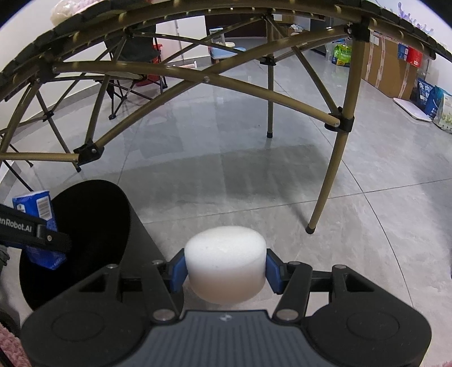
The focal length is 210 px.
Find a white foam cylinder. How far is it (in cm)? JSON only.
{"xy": [225, 259], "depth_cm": 10.6}
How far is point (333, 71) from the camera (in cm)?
143.6
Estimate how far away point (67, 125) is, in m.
1.12
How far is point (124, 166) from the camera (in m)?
0.72
